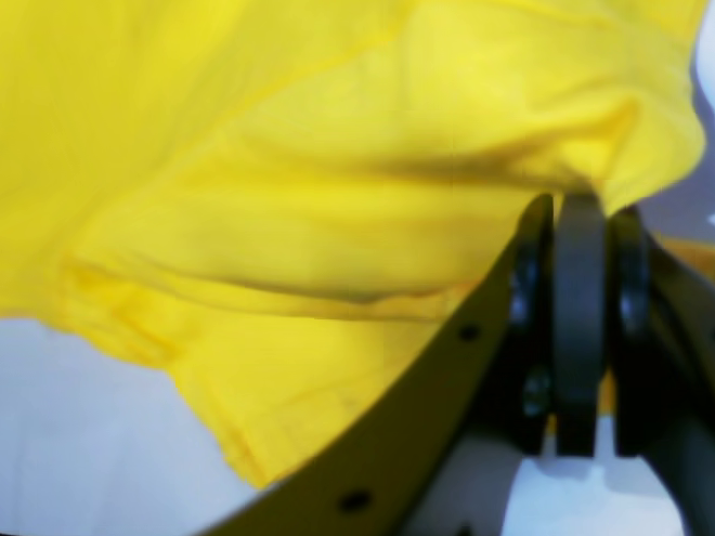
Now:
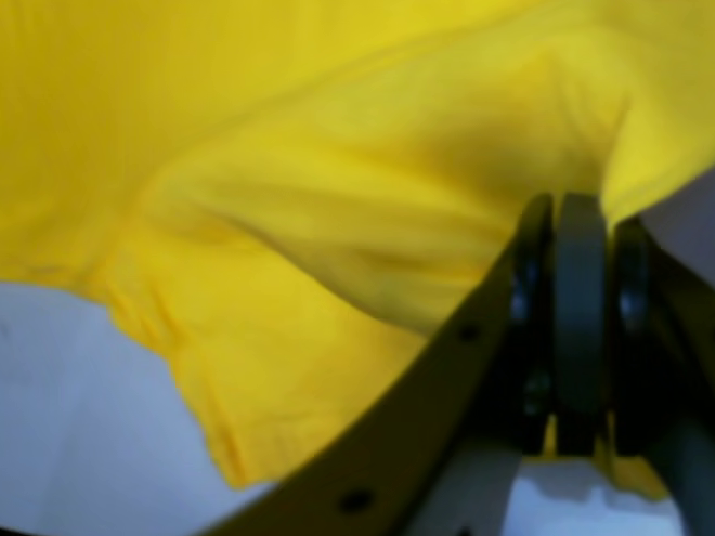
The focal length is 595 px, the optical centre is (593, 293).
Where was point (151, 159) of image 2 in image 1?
[184, 118]
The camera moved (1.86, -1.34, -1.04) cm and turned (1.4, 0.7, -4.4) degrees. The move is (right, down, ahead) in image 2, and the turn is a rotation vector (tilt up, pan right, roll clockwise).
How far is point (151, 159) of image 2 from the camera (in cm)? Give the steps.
Same point in image 1: (184, 118)
Lens distortion: small
Corrected for the turn = (184, 118) rotated by (-1.4, -0.7, 4.4) degrees = (190, 101)
Disparity in y = 101 - 159 = -58 px
Pixels from centre = 101 - 293 = -192 px
Depth = (focal length × move down - pixels from centre × move ahead) / disparity = (595 × (-1.34) - (-192) × (-1.04)) / (-58) = (-797.3 - 199.68) / (-58) = -996.98 / (-58) = 17.2 cm
